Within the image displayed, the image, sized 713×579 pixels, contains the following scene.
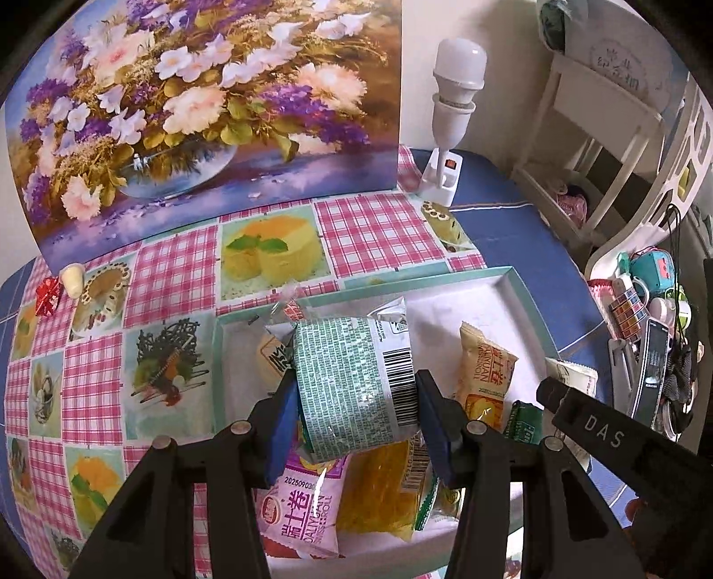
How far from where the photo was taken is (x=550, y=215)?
392mm

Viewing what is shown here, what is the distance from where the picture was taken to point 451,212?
1.091 ft

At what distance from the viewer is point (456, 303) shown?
0.257m

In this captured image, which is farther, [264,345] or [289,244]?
[289,244]

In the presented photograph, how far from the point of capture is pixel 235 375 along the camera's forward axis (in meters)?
0.207

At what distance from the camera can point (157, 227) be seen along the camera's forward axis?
282mm

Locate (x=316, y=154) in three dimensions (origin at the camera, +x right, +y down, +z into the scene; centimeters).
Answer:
(-4.6, -17.9, 28.7)

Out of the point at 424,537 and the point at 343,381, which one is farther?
the point at 424,537

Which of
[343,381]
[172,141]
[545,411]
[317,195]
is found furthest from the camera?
[317,195]

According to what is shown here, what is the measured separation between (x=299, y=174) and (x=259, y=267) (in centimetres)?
12.6

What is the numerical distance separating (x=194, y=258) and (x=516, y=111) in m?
0.591

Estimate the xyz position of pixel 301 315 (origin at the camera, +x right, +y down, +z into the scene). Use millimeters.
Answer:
(-38, 7, 191)

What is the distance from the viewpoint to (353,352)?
10.7 centimetres

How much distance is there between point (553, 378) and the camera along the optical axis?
0.139 meters

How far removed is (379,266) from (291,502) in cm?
22.3

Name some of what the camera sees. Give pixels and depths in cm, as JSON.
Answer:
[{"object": "teal-rimmed shallow white tray", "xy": [526, 303], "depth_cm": 23.9}, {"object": "green-printed silver snack packet", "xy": [352, 383], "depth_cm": 10.4}]

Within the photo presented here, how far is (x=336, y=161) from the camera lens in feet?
0.985

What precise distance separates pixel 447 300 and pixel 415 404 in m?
0.174
